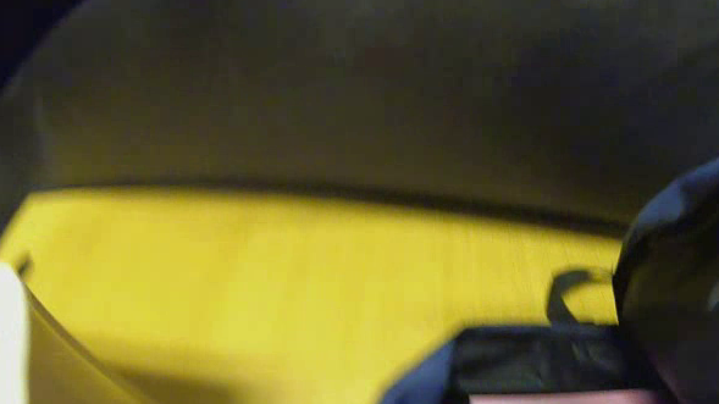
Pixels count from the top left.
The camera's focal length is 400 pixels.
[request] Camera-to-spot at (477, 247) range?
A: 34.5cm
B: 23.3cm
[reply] A: 34.5cm
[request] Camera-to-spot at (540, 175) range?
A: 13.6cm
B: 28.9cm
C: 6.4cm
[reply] B: 28.9cm
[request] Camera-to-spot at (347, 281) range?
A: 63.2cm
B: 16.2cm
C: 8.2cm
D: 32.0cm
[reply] D: 32.0cm
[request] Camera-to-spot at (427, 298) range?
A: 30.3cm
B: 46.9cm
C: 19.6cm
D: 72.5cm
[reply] A: 30.3cm
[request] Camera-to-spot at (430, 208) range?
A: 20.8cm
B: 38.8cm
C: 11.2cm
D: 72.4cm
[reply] B: 38.8cm
